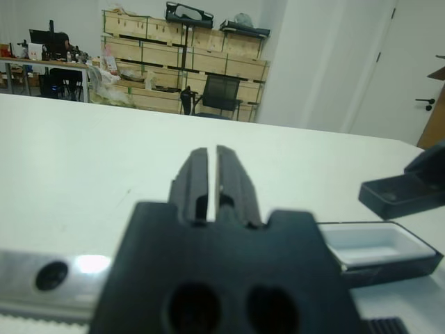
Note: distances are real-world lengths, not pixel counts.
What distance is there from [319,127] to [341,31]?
1070mm

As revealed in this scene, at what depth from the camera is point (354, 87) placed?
2.463 metres

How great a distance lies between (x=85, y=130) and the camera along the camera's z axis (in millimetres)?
398

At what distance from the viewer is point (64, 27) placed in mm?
2828

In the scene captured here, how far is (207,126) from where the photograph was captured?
0.560 metres

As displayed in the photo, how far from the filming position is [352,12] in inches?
85.35

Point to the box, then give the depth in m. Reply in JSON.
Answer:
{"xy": [369, 245], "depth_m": 0.194}

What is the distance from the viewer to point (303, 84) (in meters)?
2.453

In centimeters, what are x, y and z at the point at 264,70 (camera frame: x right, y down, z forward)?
(67.3, -120.8, 254.4)

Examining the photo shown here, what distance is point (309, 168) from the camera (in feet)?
1.217

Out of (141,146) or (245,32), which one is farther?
(245,32)

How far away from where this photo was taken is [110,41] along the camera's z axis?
2.401m

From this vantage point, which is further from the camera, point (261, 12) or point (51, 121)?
point (261, 12)

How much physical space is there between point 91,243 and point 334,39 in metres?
2.983

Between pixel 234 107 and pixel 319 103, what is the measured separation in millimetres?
1089

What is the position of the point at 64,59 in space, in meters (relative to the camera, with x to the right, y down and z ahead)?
(-2.008, -1.494, 2.794)

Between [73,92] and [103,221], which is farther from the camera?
[73,92]

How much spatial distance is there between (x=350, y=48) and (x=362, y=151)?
249.8cm
